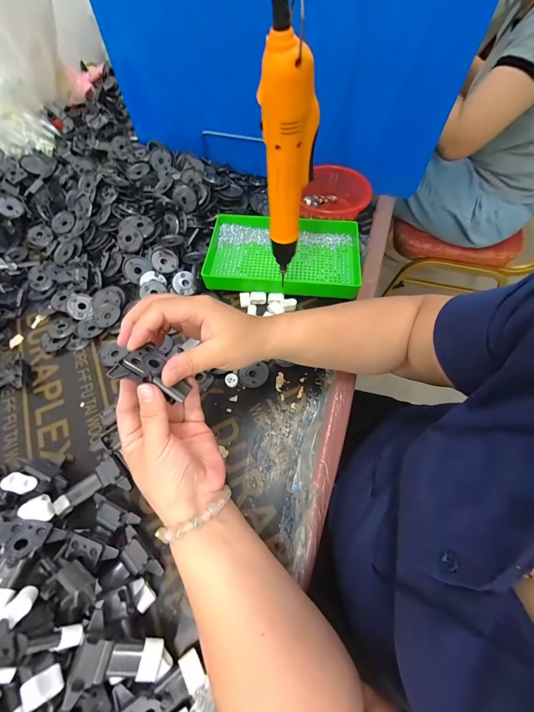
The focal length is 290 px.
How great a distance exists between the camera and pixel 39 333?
44.8cm

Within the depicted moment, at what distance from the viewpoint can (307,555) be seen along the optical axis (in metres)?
0.308

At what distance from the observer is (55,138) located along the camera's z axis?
64.2 cm

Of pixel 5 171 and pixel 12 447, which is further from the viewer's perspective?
pixel 5 171

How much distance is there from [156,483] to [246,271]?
1.156 ft

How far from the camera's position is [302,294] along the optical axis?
46.0cm

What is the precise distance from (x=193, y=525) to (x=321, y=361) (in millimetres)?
214

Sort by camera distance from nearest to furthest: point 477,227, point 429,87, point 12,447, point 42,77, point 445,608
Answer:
point 445,608 < point 12,447 < point 429,87 < point 42,77 < point 477,227

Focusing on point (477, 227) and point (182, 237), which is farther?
point (477, 227)

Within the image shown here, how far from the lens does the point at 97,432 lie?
374 mm

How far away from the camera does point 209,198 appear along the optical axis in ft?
1.697

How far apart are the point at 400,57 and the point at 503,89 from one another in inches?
14.64

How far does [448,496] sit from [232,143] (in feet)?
2.195

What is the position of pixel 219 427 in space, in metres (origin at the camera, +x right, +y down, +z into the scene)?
(-0.061, 0.092, 0.374)

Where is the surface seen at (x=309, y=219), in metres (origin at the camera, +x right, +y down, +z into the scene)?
(0.073, -0.234, 0.502)

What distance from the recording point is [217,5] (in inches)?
14.75

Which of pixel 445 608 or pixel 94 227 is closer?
pixel 445 608

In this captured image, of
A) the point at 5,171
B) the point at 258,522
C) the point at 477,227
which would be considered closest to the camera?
the point at 258,522

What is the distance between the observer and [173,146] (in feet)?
2.064

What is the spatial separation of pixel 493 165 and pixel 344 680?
3.291ft

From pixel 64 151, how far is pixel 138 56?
0.262m

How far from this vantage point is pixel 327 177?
557 mm

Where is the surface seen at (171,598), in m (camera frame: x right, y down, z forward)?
(-0.095, 0.242, 0.293)
